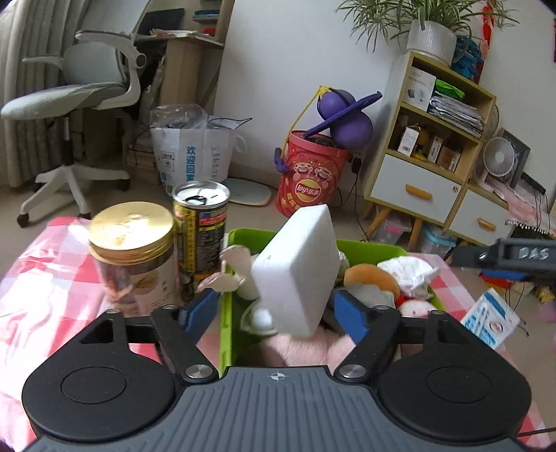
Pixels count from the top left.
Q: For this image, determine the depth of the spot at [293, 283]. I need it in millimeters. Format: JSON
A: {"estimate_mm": 167}
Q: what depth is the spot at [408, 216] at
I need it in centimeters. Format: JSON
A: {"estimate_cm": 107}
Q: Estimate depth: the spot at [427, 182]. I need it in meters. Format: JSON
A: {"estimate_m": 0.87}
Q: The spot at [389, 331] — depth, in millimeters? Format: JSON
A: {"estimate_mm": 79}
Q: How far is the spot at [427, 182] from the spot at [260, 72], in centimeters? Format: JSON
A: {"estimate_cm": 88}
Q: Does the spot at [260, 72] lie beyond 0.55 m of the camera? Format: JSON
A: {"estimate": true}
